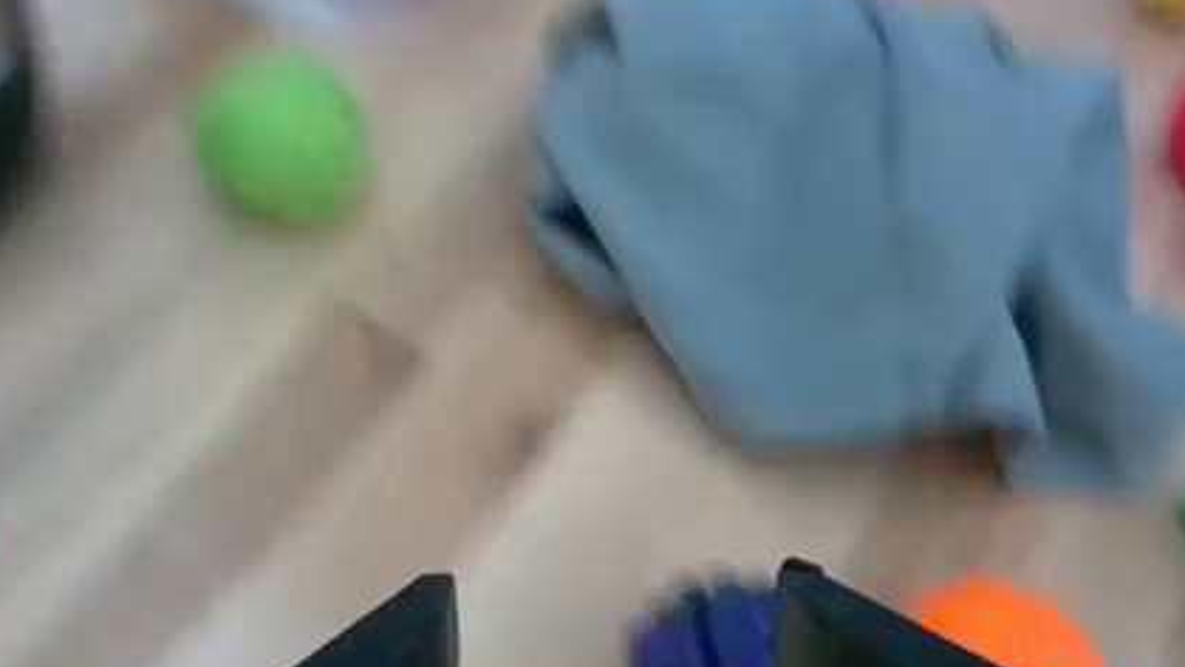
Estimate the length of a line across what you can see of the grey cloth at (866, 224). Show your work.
Physical size ≈ 18.0 cm
Edge pixels: (538, 177), (1125, 262)
Apparent size = √((1125 - 538)² + (262 - 177)²) = 593 px
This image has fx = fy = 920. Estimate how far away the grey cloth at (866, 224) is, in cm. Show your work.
Distance from the camera = focal length × physical size / apparent size = 920 × 18.0 / 593 = 27.9 cm
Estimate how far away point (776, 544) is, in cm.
26.1
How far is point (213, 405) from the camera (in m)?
0.263
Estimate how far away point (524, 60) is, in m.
0.338
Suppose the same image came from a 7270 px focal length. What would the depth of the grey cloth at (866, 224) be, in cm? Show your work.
Distance from the camera = focal length × physical size / apparent size = 7270 × 18.0 / 593 = 220.7 cm
